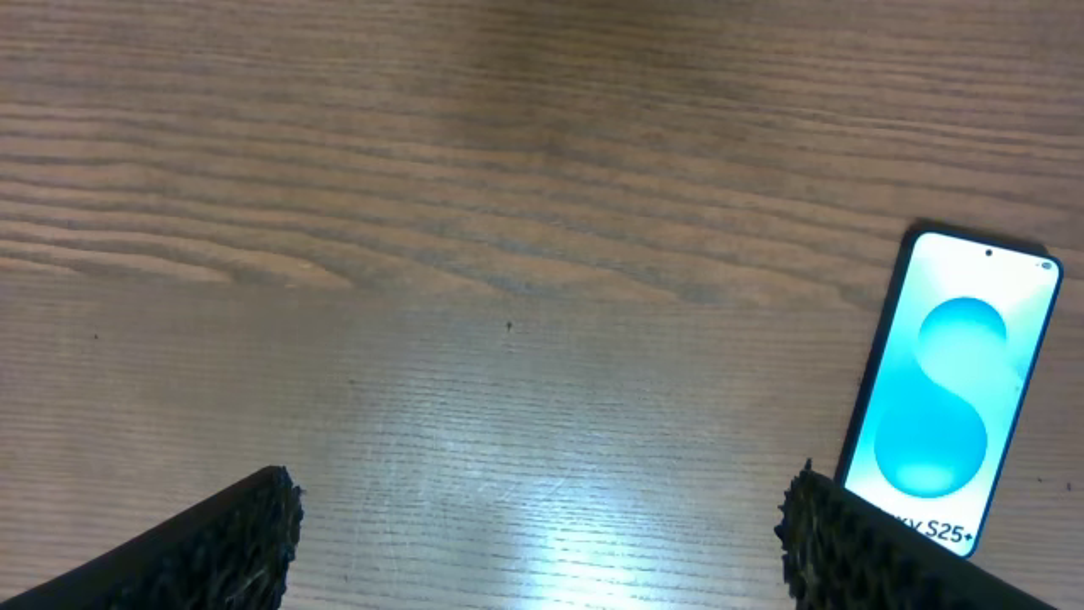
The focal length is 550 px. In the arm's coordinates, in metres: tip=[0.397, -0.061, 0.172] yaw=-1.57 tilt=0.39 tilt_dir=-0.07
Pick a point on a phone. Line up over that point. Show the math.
Phone: pixel (976, 282)
Going straight down, the gripper lands at: (534, 350)
Error right in the picture ≈ 0.214 m
Error up in the picture ≈ 0.036 m
Picture right, in the arm's axes = (cos(yaw), sin(yaw)) = (cos(-1.57), sin(-1.57)) = (0.001, -1.000)
Picture up, in the arm's axes = (-sin(yaw), cos(yaw)) = (1.000, 0.001)
Move = error right × picture right + error up × picture up = 0.214 × (0.001, -1.000) + 0.036 × (1.000, 0.001) = (0.036, -0.214) m
Goal = tip + move = (0.397, -0.061) + (0.036, -0.214) = (0.433, -0.275) m
Length of the move = √(0.036² + (-0.214)²) = 0.217 m
Lined up before moving (within 0.02 m)? 0.217 ≥ 0.02, so no
